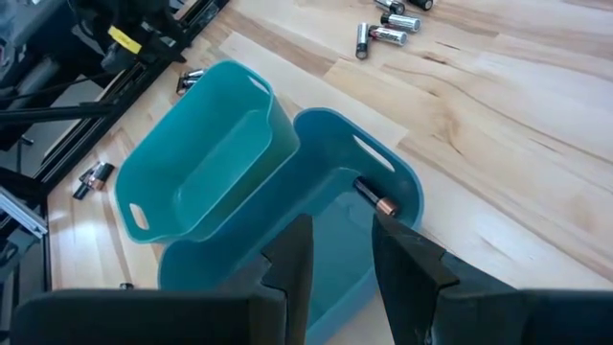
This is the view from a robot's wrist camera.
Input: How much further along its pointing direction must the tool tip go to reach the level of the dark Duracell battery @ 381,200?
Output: 14.8 centimeters
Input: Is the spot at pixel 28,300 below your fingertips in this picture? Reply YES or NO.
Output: YES
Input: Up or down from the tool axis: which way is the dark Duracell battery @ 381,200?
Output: down
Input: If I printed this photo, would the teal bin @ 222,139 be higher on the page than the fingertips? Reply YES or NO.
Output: YES
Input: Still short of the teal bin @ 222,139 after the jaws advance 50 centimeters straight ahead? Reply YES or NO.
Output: NO
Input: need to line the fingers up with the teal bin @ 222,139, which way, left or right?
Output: left
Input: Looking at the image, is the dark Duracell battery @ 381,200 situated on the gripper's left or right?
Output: right
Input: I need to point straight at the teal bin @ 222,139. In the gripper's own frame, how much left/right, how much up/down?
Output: left 12.8 centimeters, down 4.7 centimeters
